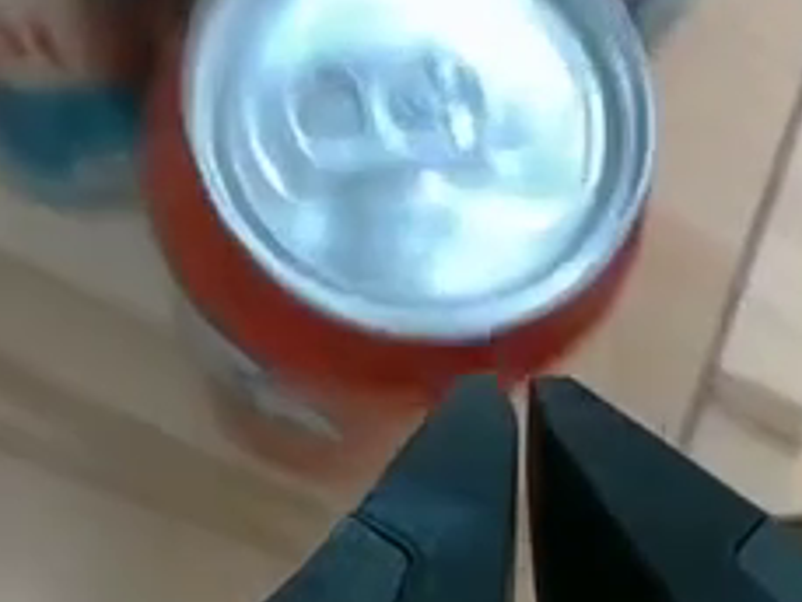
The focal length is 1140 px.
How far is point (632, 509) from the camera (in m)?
0.076
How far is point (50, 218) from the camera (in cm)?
24.3
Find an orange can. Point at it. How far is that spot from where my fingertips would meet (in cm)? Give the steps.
Where the fingertips would meet: pixel (541, 431), depth: about 10.9 cm
Orange can: pixel (397, 124), depth: about 12.2 cm
Forward = object depth - fingertip depth = 12.2 - 10.9 = 1.3 cm
Right of the fingertips: about -1.4 cm
Down from the fingertips: about -3.1 cm
Distance = sqrt(forward^2 + right^2 + down^2) = sqrt(1.3^2 + (-1.4)^2 + (-3.1)^2) = 3.6 cm
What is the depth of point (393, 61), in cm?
12.4
